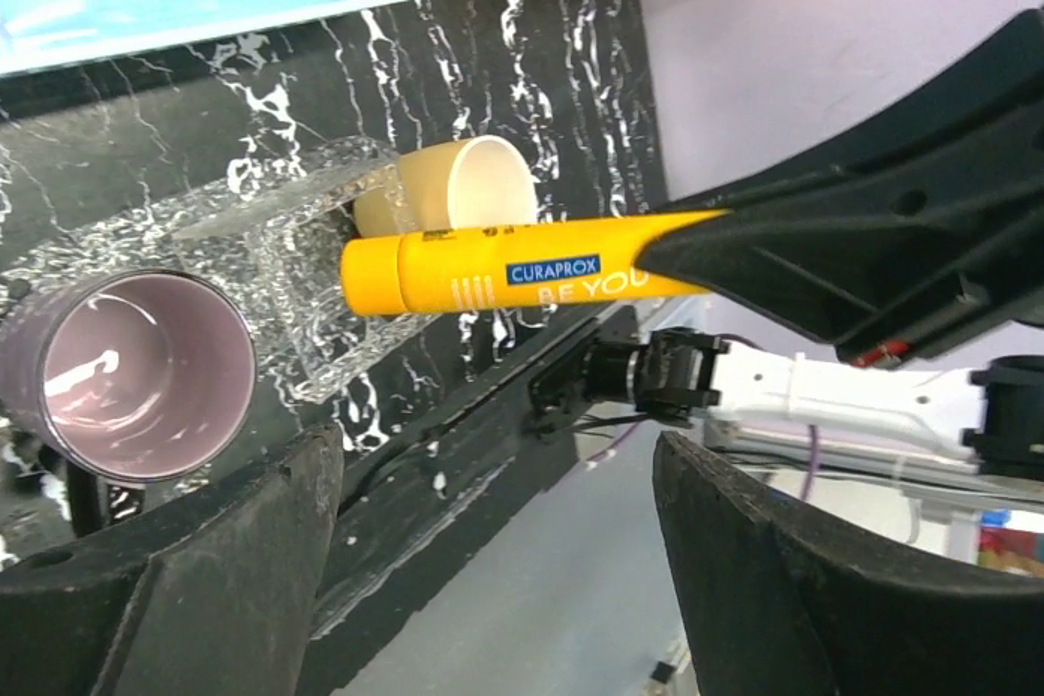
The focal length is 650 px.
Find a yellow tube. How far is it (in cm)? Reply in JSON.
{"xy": [557, 262], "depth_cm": 22.0}
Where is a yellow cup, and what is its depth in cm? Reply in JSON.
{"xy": [466, 177], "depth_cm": 38.5}
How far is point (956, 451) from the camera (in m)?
0.469
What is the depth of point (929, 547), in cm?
81.1
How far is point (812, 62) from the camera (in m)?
0.679
